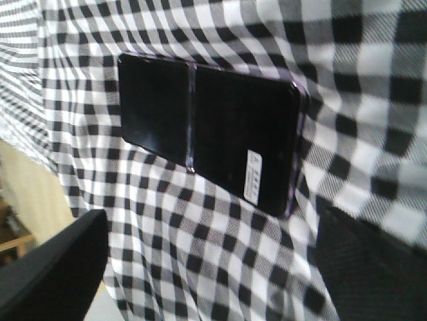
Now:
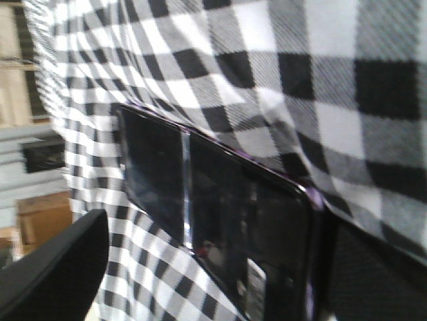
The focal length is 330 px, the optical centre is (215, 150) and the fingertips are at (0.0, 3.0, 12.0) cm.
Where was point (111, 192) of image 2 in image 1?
[103, 137]
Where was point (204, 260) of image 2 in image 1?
[203, 169]
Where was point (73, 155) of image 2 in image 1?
[53, 112]
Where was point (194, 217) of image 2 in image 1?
[196, 138]
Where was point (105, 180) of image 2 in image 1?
[96, 127]
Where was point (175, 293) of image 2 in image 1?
[179, 200]
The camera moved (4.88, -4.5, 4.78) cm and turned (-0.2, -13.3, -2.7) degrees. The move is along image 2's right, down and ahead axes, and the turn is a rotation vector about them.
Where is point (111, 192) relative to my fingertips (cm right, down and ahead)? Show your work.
Same point in image 1: (103, 137)
Lens distortion: small
Without the rotation = (103, 137) rotated by (0.2, 13.3, 2.7) degrees = (184, 133)
Parallax in x = 184 − 111 = 73 px
Pixels from centre = 184 − 215 = -31 px
Depth = (focal length × move right − pixels from centre × move ahead) ÷ parallax = (330 × 4.88 − (-31) × 4.78) ÷ 73 = (1610.4 − (-148.18)) ÷ 73 = 1758.58 ÷ 73 = 24.1 cm
Right of the camera = (x − centre x) × depth ÷ focal length = (111 − 215) × 24.1 ÷ 330 = -7.6 cm
Down from the camera = (y − centre y) × depth ÷ focal length = (192 − 150) × 24.1 ÷ 330 = 3.1 cm
From the fingertips = (right, down, depth) − fingertips = (-7.6, 3.1, 24.1) − (0.0, 3.0, 12.0) = (-7.6, 0.1, 12.1) cm
Between the fingers? no
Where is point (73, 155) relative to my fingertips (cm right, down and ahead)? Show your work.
Same point in image 1: (53, 112)
Lens distortion: small
Without the rotation = (53, 112) rotated by (0.2, 13.3, 2.7) degrees = (141, 109)
Parallax in x = 141 − 73 = 68 px
Pixels from centre = 141 − 215 = -74 px
Depth = (focal length × move right − pixels from centre × move ahead) ÷ parallax = (330 × 4.88 − (-74) × 4.78) ÷ 68 = (1610.4 − (-353.72)) ÷ 68 = 1964.12 ÷ 68 = 28.9 cm
Right of the camera = (x − centre x) × depth ÷ focal length = (73 − 215) × 28.9 ÷ 330 = -12.4 cm
Down from the camera = (y − centre y) × depth ÷ focal length = (155 − 150) × 28.9 ÷ 330 = 0.4 cm
From the fingertips = (right, down, depth) − fingertips = (-12.4, 0.4, 28.9) − (0.0, 3.0, 12.0) = (-12.4, -2.6, 16.9) cm
Between the fingers? no
